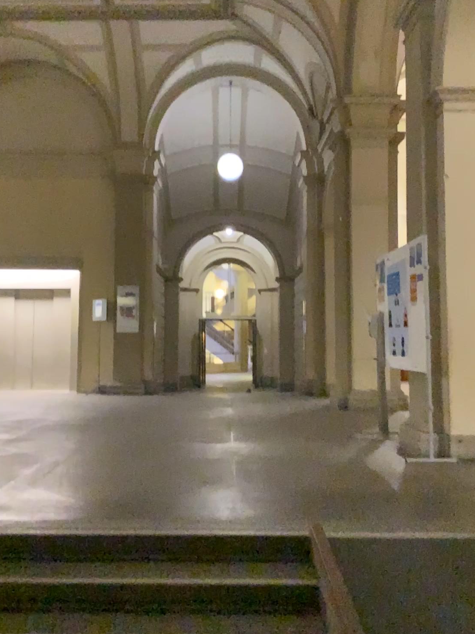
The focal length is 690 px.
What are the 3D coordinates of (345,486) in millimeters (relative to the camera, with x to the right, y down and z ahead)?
(768, 1200, 4977)

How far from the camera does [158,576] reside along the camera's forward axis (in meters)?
3.52

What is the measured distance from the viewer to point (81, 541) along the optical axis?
369 centimetres

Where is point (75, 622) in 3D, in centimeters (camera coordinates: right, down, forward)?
(-73, 137, 316)

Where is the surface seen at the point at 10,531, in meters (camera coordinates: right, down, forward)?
(-1.24, 1.17, 3.78)

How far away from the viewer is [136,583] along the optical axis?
11.3ft

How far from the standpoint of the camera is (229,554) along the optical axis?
366cm

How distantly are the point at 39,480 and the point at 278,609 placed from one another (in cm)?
225

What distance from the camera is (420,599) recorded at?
2921mm

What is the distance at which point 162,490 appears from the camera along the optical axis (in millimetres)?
4819

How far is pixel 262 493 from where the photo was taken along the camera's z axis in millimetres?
4807

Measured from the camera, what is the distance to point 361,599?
289 centimetres

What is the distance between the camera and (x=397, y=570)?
3207 millimetres
